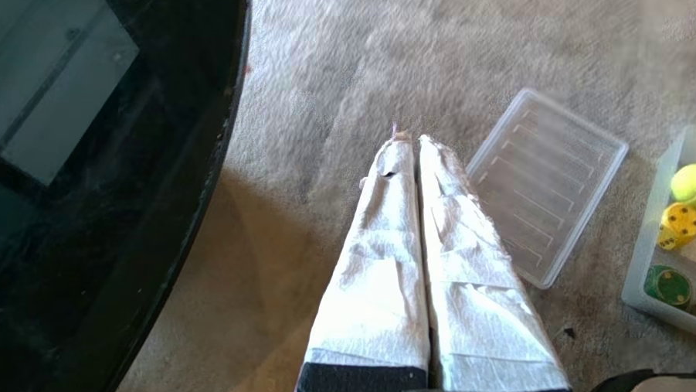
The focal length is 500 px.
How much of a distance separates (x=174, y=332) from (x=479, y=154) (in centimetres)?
51.0

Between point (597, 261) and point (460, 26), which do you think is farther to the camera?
point (460, 26)

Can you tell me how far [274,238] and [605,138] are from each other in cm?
53.4

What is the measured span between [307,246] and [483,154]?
0.303 meters

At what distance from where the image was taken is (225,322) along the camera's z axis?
0.701 metres

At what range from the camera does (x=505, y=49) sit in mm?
841

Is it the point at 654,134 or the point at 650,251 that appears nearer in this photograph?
the point at 650,251

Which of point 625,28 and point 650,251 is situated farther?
point 625,28

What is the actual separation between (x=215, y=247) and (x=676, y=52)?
2.698 ft

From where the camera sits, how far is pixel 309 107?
0.814 metres

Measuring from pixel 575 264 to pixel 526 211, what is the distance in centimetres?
10.1

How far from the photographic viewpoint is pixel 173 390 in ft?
2.213

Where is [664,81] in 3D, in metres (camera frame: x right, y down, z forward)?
(0.527, -0.190, 0.807)

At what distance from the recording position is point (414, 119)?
80.0 cm

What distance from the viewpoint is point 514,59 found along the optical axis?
2.731 feet

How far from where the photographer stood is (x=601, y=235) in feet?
2.359

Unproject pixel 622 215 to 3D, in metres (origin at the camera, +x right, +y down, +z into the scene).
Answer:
(0.405, 0.029, 0.728)

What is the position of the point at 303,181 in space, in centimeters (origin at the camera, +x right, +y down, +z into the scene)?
(-6.7, -2.2, 76.7)

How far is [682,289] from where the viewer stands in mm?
632

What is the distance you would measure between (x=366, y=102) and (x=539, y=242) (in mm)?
343

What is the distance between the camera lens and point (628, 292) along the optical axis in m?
0.668
